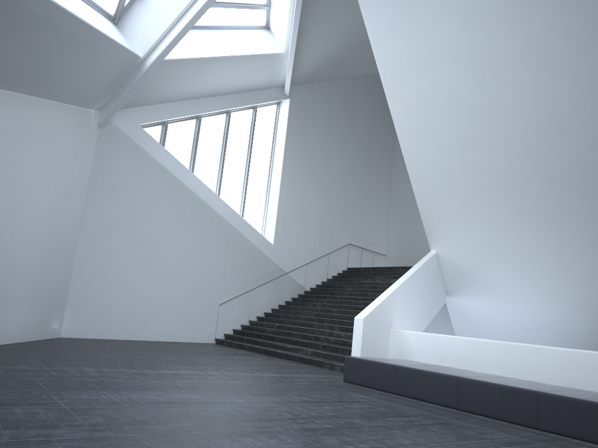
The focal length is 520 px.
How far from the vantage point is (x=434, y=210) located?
15.4 m

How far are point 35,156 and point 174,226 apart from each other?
5790mm

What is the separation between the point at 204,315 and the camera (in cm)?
1670

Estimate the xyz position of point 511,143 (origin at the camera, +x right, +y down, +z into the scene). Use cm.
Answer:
(471, -179, 1145)

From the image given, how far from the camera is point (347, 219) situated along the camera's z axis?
23.5 metres

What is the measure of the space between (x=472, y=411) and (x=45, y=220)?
30.8ft

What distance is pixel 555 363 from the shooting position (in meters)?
9.76

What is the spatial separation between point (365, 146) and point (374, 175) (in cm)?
156

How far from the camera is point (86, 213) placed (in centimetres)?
1363

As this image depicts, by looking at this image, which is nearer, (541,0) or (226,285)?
(541,0)

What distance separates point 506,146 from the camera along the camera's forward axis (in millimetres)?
11648

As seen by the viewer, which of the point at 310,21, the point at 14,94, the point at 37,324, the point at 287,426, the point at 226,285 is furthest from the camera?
the point at 226,285

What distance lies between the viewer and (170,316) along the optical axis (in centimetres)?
1566

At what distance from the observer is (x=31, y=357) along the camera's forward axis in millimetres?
8590

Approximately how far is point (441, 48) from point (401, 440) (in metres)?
8.58

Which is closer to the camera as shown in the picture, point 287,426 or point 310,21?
point 287,426

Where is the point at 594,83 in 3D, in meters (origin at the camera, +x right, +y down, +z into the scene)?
(5.21, -2.48, 9.12)

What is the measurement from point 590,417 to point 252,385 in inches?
182

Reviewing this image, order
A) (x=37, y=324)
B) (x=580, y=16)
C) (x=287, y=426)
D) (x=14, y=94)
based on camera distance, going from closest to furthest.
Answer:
(x=287, y=426), (x=580, y=16), (x=14, y=94), (x=37, y=324)

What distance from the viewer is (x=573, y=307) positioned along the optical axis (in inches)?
539

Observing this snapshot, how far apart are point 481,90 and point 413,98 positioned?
208 cm

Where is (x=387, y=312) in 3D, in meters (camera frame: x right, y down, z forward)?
(2.23, 2.25, 13.06)

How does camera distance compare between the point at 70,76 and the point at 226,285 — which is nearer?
the point at 70,76
